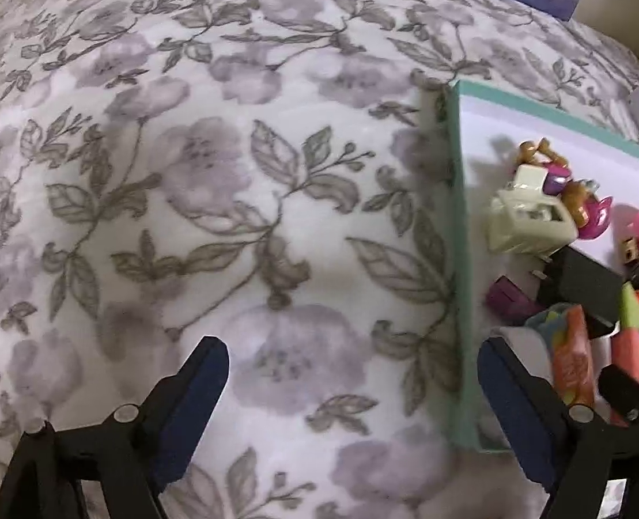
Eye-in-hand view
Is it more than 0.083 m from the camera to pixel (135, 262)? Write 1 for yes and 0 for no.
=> 1
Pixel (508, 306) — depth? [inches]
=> From where the picture was taken, pixel (508, 306) is about 7.1 in away.
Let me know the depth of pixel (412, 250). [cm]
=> The estimated depth of pixel (412, 250) from the camera is 19.8 cm.
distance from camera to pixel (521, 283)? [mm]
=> Pixel (521, 283) sits 193 mm from the camera.
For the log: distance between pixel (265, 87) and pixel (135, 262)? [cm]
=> Pixel (265, 87) and pixel (135, 262) sit about 14.8 cm from each other.
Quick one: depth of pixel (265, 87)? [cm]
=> Seen from the camera, pixel (265, 87) lies at a depth of 23.1 cm.
